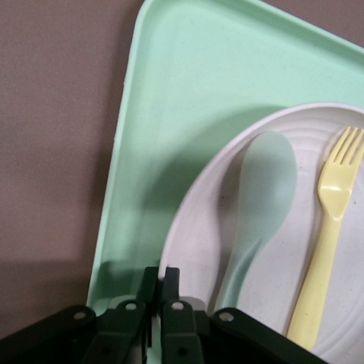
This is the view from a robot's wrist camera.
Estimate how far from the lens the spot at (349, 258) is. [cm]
21.0 centimetres
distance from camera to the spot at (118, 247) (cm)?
15.5 centimetres
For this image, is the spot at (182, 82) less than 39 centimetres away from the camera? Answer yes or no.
yes
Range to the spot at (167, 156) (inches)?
6.2 inches
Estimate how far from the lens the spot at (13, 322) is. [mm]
145 millimetres
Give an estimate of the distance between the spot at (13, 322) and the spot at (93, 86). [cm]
12.4 centimetres
